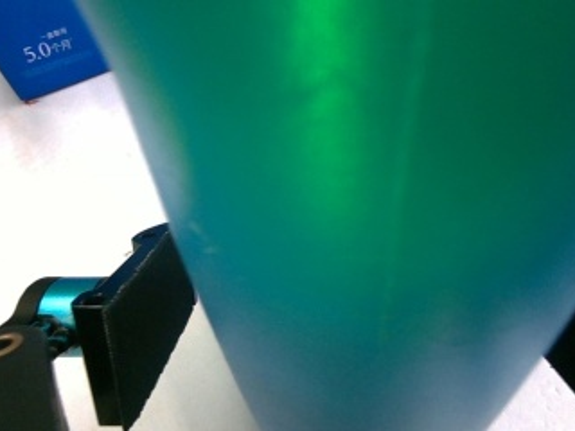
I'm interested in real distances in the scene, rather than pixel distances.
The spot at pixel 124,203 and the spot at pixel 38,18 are 16.5cm apart.
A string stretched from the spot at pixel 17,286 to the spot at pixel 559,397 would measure 22.9cm.
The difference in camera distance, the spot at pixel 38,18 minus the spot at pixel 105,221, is 6.7cm.
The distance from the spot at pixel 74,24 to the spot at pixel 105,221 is 17.5cm.
